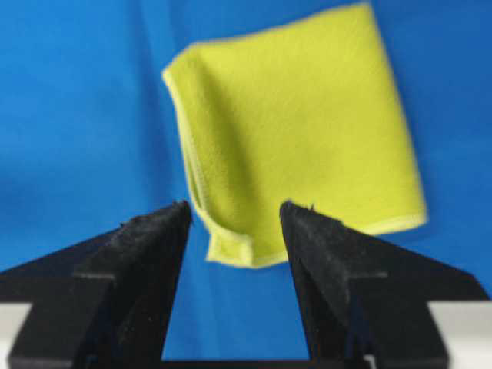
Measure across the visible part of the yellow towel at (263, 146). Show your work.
True size ≈ 14.3 cm
Opposite edges: (185, 166), (401, 111)
Size in the image = √((401 - 185)² + (166 - 111)²) = 223 px
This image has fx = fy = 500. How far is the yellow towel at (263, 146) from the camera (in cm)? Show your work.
Depth = focal length · true size / size in the image = 500 · 14.3 / 223 = 32.1 cm
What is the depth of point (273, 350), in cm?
31.0
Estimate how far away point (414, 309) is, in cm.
7.6
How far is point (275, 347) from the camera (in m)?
0.31
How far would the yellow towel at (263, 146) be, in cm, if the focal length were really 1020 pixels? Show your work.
Depth = focal length · true size / size in the image = 1020 · 14.3 / 223 = 65.4 cm
